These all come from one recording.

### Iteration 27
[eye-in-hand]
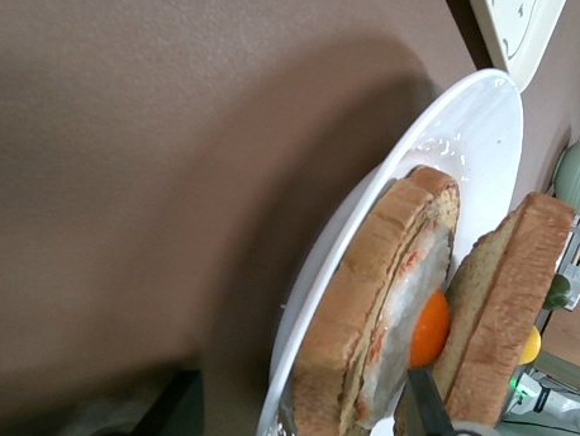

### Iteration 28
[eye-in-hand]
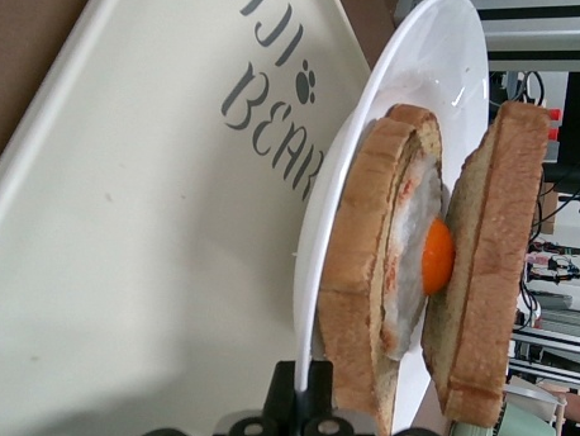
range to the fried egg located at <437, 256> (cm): 19
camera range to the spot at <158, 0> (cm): 15
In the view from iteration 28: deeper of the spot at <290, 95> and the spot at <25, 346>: spot at <290, 95>
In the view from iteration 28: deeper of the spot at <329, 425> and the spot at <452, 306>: spot at <452, 306>
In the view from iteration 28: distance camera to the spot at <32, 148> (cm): 12
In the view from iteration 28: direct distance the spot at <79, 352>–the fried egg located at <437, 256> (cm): 13
